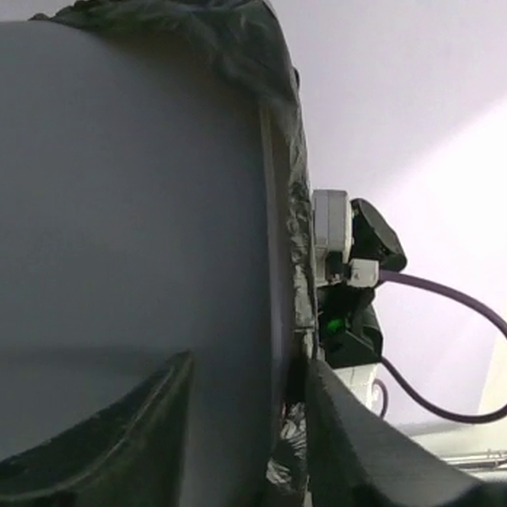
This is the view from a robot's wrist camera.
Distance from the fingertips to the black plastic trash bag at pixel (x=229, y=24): 10 centimeters.
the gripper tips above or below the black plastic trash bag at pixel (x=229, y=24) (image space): Below.
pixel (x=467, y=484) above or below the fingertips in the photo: Below.
